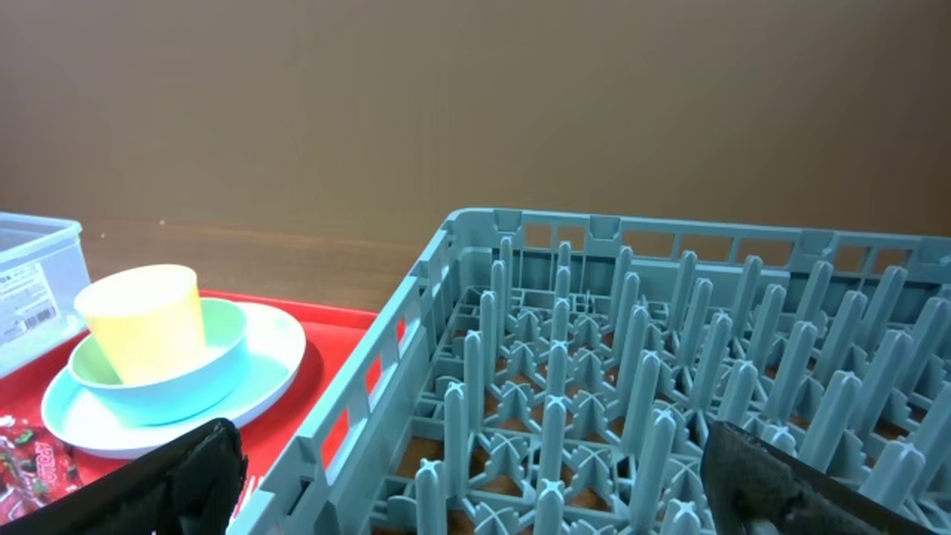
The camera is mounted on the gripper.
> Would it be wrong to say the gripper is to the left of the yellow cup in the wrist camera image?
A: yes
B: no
A: yes
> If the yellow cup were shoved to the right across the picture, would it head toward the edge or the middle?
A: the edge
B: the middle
B: the middle
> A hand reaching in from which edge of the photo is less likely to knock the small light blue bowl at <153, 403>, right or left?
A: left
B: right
B: right
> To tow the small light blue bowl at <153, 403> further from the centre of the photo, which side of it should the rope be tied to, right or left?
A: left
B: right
A: left
